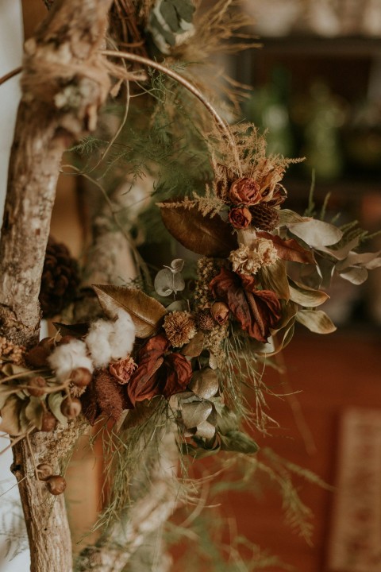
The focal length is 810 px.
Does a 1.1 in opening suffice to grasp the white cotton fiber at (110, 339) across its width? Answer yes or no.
no
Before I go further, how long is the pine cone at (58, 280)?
It measures roughly 3.2 in.
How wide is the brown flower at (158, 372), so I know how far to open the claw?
Looks like 2.4 in.
